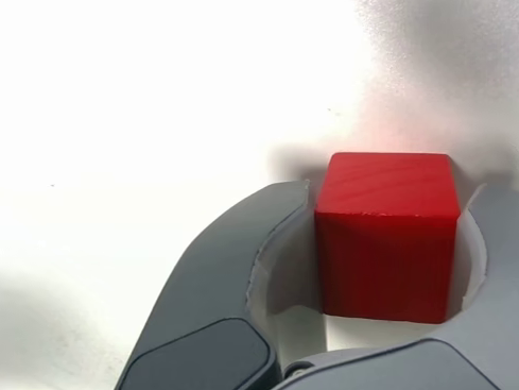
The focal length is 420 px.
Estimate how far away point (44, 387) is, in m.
0.29
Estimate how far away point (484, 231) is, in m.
0.09
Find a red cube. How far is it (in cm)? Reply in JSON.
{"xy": [384, 234], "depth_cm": 11.2}
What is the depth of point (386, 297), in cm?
12.3
